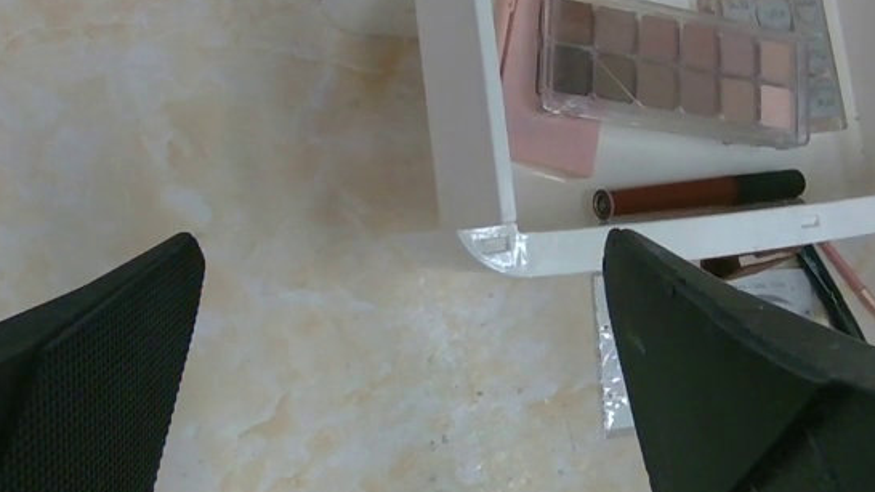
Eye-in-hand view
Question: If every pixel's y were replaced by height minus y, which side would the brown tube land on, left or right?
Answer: right

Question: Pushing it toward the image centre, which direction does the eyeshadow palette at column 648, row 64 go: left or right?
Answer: left

